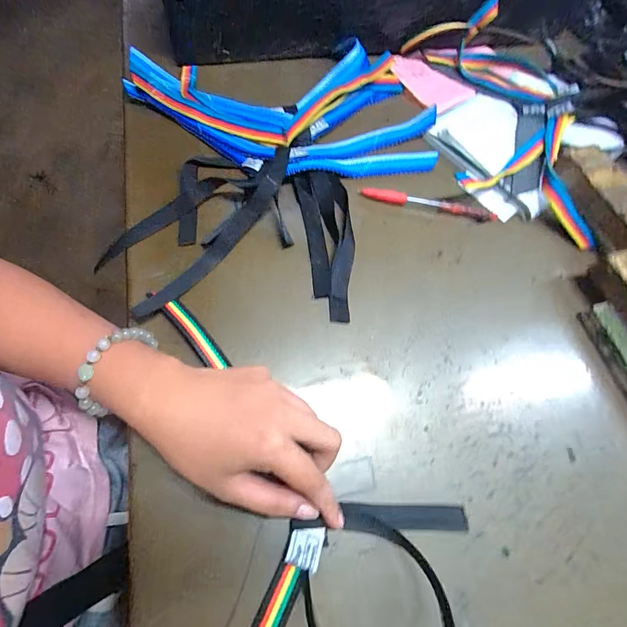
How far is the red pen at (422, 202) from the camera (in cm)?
36.2
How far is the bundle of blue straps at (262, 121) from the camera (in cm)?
39.9
